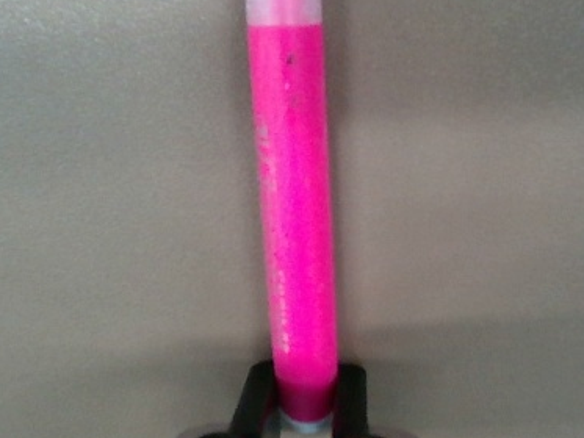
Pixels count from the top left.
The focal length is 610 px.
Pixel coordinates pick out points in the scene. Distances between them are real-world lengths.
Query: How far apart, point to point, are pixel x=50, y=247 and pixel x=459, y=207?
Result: 100 mm
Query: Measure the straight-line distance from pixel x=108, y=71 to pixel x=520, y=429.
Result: 136 mm
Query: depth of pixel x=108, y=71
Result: 138 mm
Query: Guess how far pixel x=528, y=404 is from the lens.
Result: 155 mm
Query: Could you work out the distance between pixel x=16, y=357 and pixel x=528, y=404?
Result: 135 mm
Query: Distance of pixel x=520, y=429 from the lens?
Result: 158 mm
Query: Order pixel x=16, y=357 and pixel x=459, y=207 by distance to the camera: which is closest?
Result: pixel x=459, y=207
